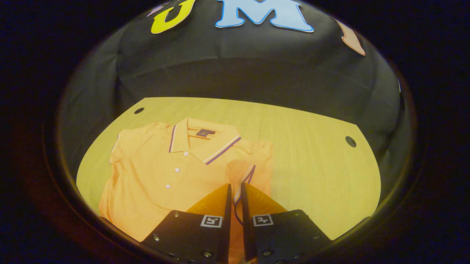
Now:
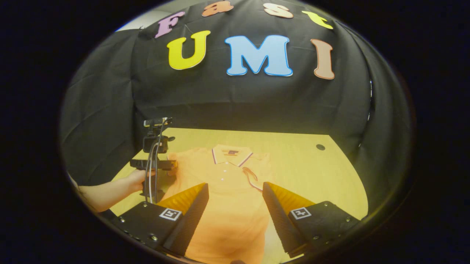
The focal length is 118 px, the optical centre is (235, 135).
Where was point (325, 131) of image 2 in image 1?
[353, 119]
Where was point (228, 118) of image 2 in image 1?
[214, 83]
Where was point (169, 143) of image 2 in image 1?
[134, 116]
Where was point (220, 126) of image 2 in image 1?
[204, 94]
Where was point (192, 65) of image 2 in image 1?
[173, 25]
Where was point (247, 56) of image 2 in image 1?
[245, 8]
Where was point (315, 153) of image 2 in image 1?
[344, 151]
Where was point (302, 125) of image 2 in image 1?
[325, 103]
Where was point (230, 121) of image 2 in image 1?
[218, 87]
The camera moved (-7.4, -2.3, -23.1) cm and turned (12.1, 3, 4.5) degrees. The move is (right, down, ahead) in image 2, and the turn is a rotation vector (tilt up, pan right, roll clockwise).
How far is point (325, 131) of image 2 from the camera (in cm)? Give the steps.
In image 1: (353, 119)
Lens distortion: too large to triangulate
Estimated depth ≈ 58.3 cm
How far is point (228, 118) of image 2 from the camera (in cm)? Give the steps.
In image 1: (214, 83)
Lens distortion: too large to triangulate
Estimated depth ≈ 67.6 cm
